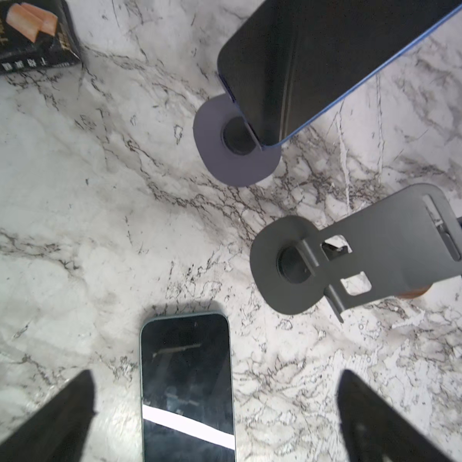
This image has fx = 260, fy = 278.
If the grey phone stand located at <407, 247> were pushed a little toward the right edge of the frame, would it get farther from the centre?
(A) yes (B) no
(A) yes
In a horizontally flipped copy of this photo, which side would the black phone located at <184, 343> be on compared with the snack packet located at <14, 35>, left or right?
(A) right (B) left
(B) left
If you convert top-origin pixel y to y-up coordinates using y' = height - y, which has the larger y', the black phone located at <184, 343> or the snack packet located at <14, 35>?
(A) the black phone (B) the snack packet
(B) the snack packet
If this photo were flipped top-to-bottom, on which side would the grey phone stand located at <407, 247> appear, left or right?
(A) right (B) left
(A) right
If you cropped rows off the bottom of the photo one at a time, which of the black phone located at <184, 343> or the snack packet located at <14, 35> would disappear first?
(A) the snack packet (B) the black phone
(B) the black phone
